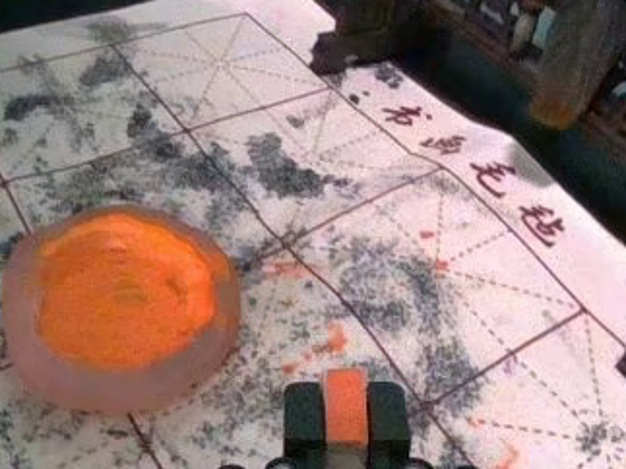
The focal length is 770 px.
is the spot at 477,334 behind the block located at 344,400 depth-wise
Yes.

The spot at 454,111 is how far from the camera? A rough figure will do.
The spot at 454,111 appears at a camera distance of 45cm.

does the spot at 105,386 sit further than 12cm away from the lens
Yes.

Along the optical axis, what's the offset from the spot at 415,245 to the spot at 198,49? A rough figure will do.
From the viewpoint, the spot at 198,49 is farther than the spot at 415,245 by approximately 11cm.

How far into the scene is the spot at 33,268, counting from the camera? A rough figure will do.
From the lens, the spot at 33,268 is about 32cm away.

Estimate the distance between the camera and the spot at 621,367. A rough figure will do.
Relative to the camera, the spot at 621,367 sits at a depth of 33cm.

